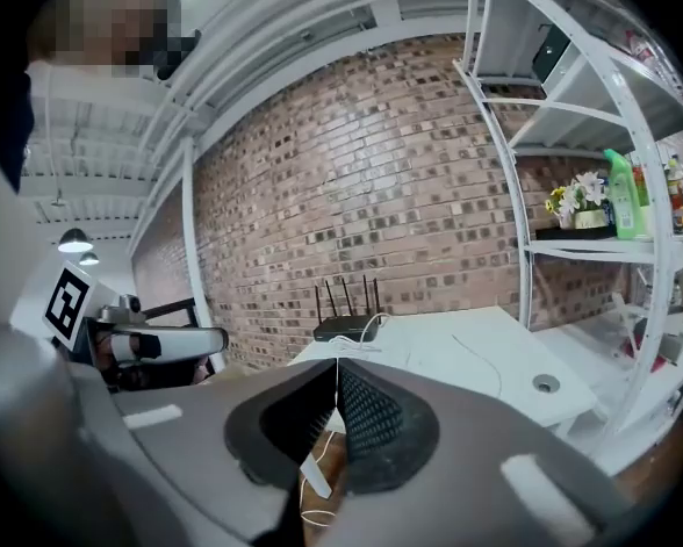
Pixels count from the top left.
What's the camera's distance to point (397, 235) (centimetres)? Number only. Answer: 75.2
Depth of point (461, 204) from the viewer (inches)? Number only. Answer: 24.7
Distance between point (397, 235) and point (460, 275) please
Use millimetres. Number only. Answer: 329
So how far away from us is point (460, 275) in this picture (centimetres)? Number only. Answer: 67.1
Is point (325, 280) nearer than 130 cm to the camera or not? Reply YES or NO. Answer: YES
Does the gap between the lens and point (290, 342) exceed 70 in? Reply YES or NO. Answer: NO
